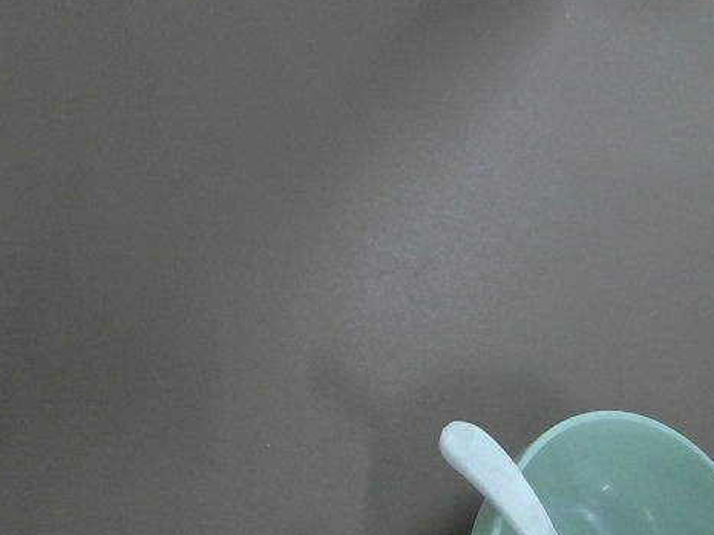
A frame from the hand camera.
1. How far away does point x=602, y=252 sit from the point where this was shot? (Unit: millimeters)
~396 mm
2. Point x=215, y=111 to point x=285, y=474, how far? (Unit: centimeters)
~17.0 cm
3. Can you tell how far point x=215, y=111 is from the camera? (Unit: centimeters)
~34.0 cm
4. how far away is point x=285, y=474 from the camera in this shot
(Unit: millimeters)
~284 mm
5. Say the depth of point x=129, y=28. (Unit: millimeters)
~341 mm
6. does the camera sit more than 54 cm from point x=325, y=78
No
